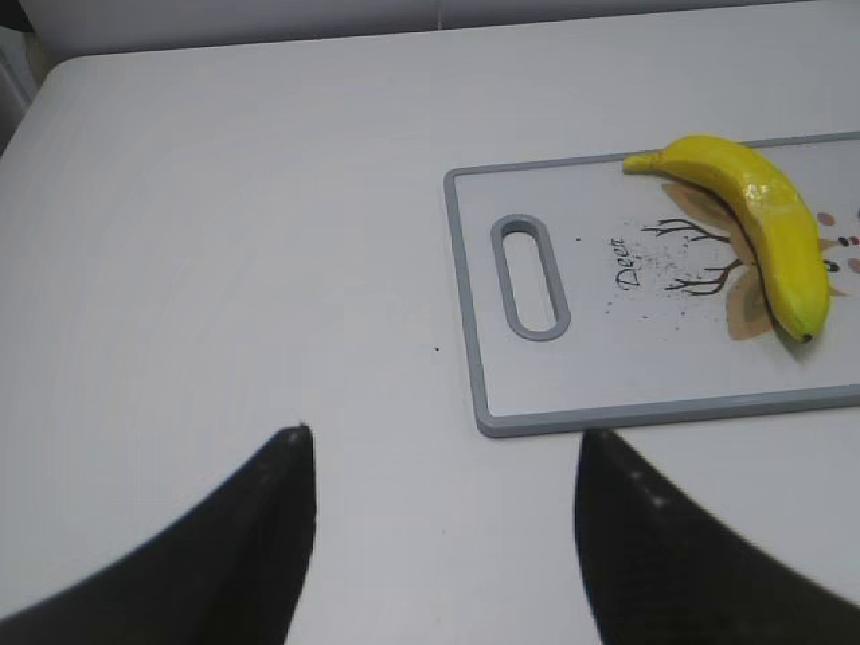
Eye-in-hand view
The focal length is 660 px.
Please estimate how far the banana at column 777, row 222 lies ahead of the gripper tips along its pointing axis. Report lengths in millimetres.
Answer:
313 millimetres
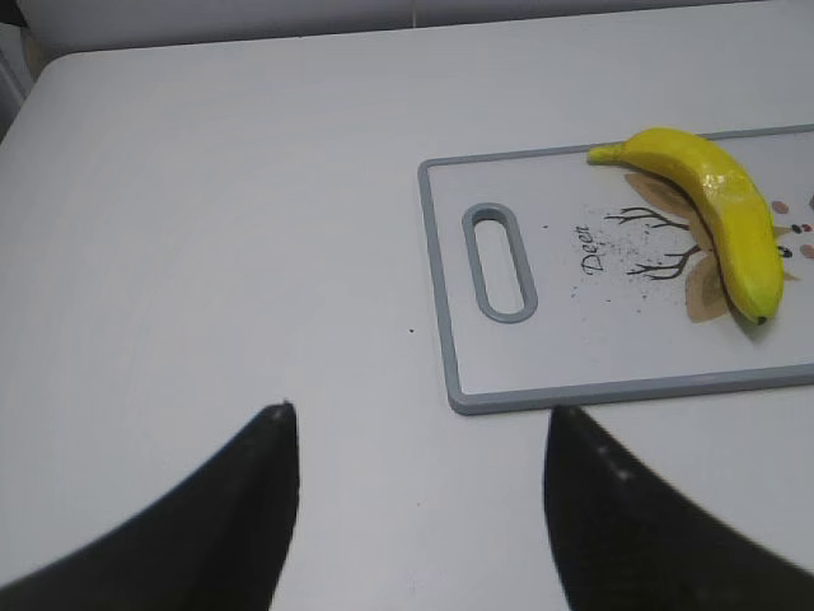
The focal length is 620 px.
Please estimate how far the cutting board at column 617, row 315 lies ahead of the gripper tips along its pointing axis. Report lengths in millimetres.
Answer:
274 millimetres
